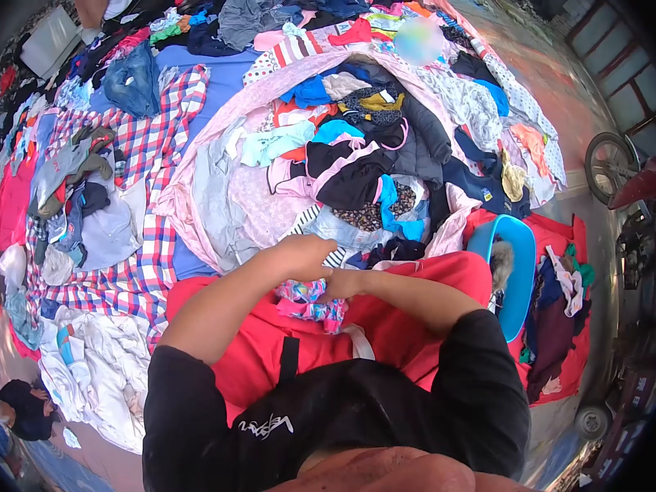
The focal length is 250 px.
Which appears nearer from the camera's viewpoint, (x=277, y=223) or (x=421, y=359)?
(x=421, y=359)

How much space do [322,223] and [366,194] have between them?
18.9 centimetres

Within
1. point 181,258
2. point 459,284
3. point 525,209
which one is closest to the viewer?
point 459,284

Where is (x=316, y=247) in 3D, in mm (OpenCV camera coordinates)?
(-20, 2, 425)

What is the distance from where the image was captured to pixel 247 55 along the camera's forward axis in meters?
1.015

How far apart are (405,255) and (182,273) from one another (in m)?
0.836

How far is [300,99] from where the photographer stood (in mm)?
893

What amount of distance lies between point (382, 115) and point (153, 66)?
52.97 inches

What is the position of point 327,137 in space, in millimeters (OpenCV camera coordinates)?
(3, -406, 884)

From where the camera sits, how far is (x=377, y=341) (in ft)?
1.635

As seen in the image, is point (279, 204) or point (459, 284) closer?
point (459, 284)

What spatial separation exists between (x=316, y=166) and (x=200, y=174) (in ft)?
1.549

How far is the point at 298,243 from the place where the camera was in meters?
0.418

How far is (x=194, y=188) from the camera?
0.884 metres

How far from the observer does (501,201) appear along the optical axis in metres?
0.950

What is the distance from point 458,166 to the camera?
2.969ft

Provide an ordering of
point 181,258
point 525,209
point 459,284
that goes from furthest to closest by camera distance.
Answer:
point 525,209, point 181,258, point 459,284

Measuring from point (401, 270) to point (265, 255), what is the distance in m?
0.367

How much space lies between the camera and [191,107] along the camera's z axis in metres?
0.916

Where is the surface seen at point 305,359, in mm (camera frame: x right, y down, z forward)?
(-42, 232, 475)

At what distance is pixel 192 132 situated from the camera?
0.945 m

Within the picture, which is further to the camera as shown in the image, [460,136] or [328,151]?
[460,136]

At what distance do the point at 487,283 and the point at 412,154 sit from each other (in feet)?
1.951
